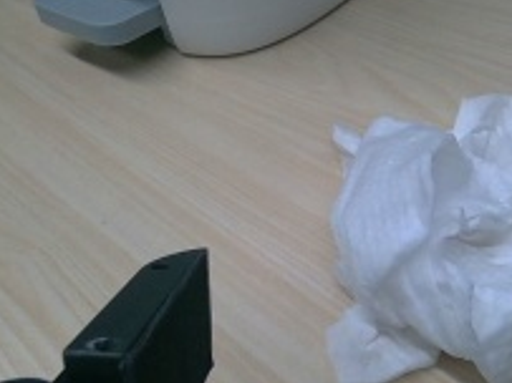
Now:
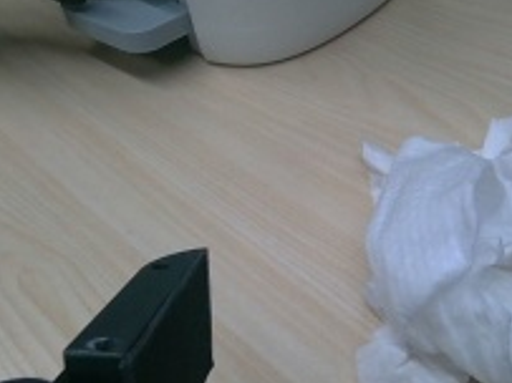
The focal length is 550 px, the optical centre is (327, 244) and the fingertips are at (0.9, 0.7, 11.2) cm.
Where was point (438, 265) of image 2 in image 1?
[398, 235]
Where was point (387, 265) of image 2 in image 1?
[350, 240]
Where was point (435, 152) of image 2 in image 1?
[401, 130]
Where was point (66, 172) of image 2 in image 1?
[41, 167]
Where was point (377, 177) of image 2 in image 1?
[347, 159]
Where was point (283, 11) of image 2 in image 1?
[255, 1]
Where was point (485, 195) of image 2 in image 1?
[447, 167]
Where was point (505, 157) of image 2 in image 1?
[476, 135]
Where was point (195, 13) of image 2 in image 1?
[167, 6]
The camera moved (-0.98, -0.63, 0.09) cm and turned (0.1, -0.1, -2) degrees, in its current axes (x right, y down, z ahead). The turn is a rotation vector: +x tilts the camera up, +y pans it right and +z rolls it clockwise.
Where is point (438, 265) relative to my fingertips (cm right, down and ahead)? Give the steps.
In image 1: (398, 235)
Lens distortion: small
Without the rotation = (398, 235) rotated by (-0.1, 0.1, 2) degrees = (399, 238)
Disparity in x = 399 - 438 = -39 px
Pixels from centre = 399 - 327 = 72 px
Depth = (focal length · move right - pixels from centre · move ahead) / disparity = (550 · (-0.98) - 72 · 0.09) / (-39) = (-539 - 6.48) / (-39) = -545.48 / (-39) = 14.0 cm
Right of the camera = (x - centre x) · depth / focal length = (438 - 327) · 14.0 / 550 = 2.8 cm
Down from the camera = (y - centre y) · depth / focal length = (265 - 244) · 14.0 / 550 = 0.5 cm
Offset = (right, down, depth) - fingertips = (2.8, 0.5, 14.0) - (0.9, 0.7, 11.2) = (1.9, -0.2, 2.8) cm
Would closing now pinch that exact spot? no
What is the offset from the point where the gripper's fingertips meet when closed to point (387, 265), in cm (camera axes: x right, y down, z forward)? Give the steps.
In image 1: (350, 240)
Lens distortion: small
Without the rotation = (350, 240) rotated by (-0.1, 0.1, 2) degrees = (351, 242)
Disparity in x = 351 - 387 = -36 px
Pixels from centre = 351 - 327 = 24 px
Depth = (focal length · move right - pixels from centre · move ahead) / disparity = (550 · (-0.98) - 24 · 0.09) / (-36) = (-539 - 2.16) / (-36) = -541.16 / (-36) = 15.0 cm
Right of the camera = (x - centre x) · depth / focal length = (387 - 327) · 15.0 / 550 = 1.6 cm
Down from the camera = (y - centre y) · depth / focal length = (265 - 244) · 15.0 / 550 = 0.6 cm
Offset = (right, down, depth) - fingertips = (1.6, 0.6, 15.0) - (0.9, 0.7, 11.2) = (0.7, -0.1, 3.8) cm
Would closing now pinch that exact spot? no
